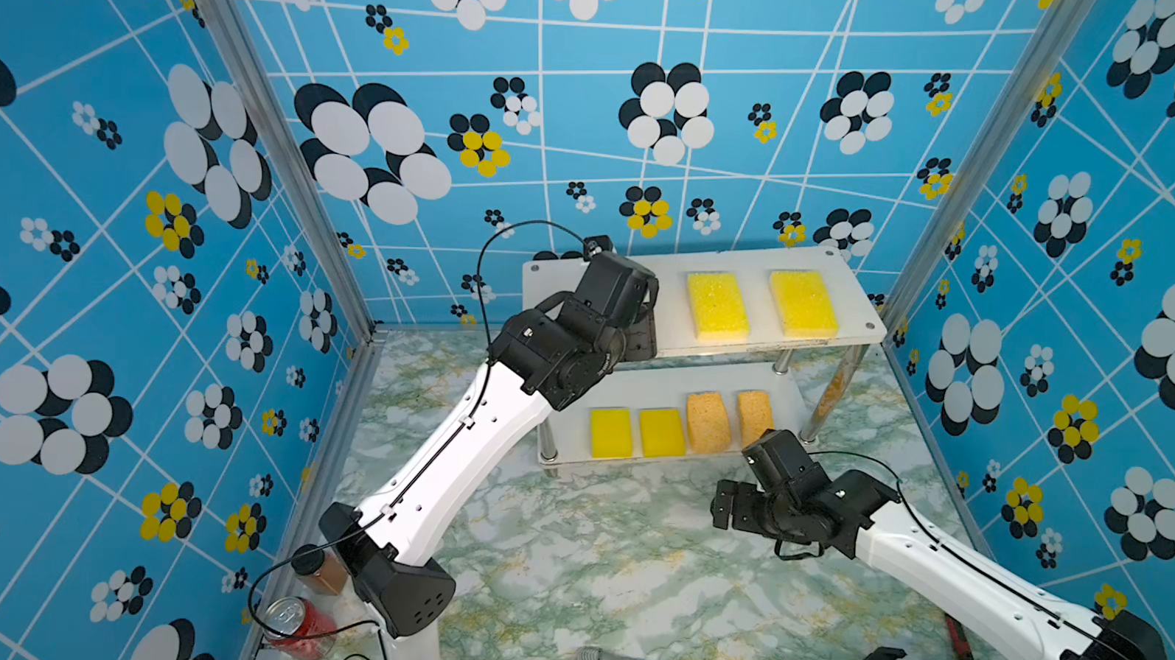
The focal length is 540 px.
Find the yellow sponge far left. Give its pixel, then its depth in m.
(609, 429), 0.972 m
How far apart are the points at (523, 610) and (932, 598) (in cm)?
56.7
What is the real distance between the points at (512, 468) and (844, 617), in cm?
59.8
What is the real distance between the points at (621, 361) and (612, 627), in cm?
44.3
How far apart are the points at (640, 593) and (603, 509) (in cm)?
15.5
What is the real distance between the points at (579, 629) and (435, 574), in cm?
42.4
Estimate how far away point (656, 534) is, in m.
0.923
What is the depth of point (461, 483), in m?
0.457
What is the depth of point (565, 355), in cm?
46.3
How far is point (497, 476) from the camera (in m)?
0.996
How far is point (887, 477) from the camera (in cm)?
98.9
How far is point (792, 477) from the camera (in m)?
0.622
